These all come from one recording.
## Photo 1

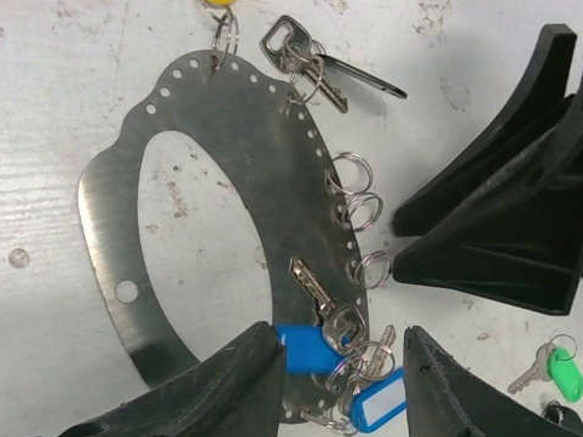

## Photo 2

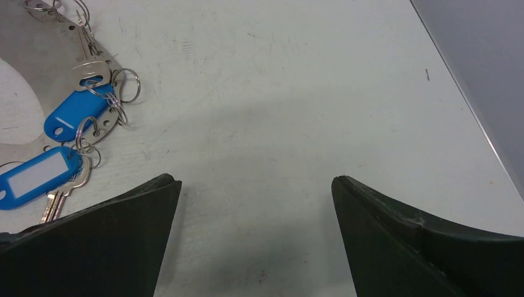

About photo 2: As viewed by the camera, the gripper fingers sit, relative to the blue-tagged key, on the right.
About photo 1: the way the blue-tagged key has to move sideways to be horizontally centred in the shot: left.
